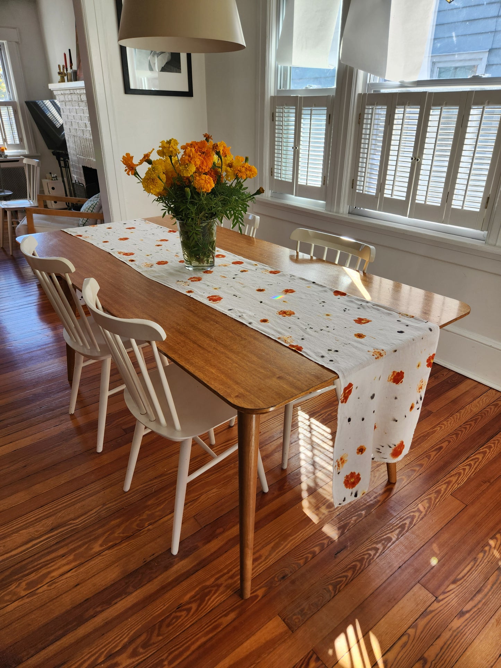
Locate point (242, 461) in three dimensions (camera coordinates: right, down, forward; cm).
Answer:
(-2, 33, 111)

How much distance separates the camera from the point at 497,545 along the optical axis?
1494 millimetres

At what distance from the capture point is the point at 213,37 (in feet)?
4.34

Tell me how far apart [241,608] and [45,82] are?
7.04 m

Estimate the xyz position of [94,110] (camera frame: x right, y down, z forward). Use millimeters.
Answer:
(-1141, -1629, 3168)

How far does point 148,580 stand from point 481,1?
108 inches

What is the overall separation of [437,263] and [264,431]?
1.34 metres

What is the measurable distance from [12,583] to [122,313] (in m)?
0.91

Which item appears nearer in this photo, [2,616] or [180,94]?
[2,616]

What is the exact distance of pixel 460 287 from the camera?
7.70ft

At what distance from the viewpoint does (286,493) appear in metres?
1.69

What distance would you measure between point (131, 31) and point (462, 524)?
6.51ft

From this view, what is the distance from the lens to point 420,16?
2.15 m

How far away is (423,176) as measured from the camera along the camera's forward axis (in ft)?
7.68

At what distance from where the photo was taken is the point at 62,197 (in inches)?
143

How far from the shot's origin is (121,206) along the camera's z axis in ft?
11.4

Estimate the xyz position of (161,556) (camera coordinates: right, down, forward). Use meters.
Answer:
(-0.30, 0.74, 1.45)

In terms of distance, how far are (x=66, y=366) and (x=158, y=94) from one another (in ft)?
7.51

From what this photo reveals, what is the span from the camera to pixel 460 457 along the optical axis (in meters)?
1.88

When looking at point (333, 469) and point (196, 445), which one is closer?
point (333, 469)

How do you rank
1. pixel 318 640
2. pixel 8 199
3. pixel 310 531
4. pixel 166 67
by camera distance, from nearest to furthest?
pixel 318 640 → pixel 310 531 → pixel 166 67 → pixel 8 199

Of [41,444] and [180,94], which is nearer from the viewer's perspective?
[41,444]

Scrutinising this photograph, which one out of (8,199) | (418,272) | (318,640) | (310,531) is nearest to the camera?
(318,640)
